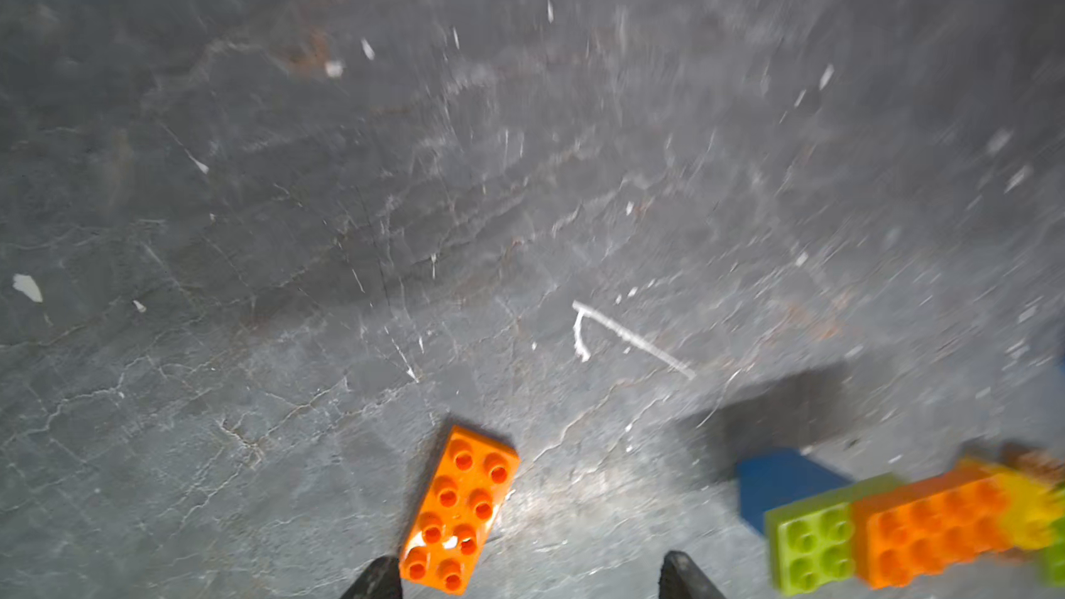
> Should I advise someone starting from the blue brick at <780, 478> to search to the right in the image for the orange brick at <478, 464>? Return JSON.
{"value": "no"}
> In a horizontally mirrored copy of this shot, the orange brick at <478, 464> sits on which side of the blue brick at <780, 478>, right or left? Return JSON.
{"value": "right"}
